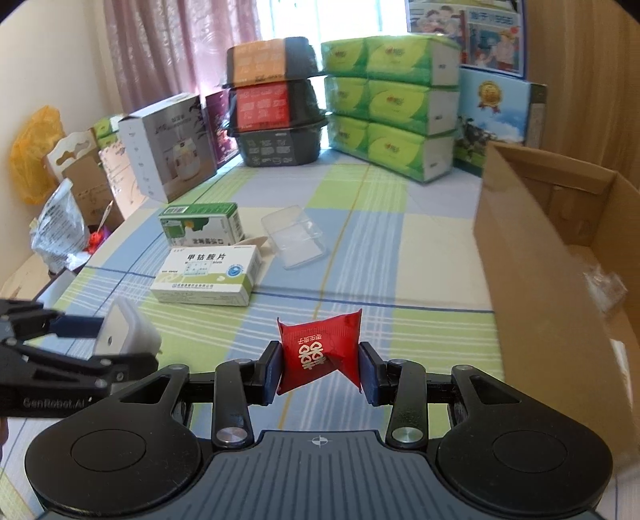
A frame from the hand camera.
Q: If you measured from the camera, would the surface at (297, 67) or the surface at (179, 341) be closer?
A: Looking at the surface at (297, 67) and the surface at (179, 341), what sits nearer the lens is the surface at (179, 341).
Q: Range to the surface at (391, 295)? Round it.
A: In camera coordinates, the surface at (391, 295) has a depth of 30 centimetres.
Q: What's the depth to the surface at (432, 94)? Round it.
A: The distance between the lens and the surface at (432, 94) is 36 centimetres.
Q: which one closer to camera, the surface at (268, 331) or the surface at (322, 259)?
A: Measured from the camera, the closer of the surface at (268, 331) and the surface at (322, 259) is the surface at (268, 331).
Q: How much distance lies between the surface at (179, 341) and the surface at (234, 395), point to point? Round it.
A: The estimated distance from the surface at (234, 395) to the surface at (179, 341) is 24 centimetres.
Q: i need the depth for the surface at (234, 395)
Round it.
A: The distance between the lens and the surface at (234, 395) is 7 centimetres.
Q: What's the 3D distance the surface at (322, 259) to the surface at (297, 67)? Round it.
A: Measured point to point, the surface at (322, 259) and the surface at (297, 67) are 36 centimetres apart.
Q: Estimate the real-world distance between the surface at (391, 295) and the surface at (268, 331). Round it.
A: Measured point to point, the surface at (391, 295) and the surface at (268, 331) are 13 centimetres apart.
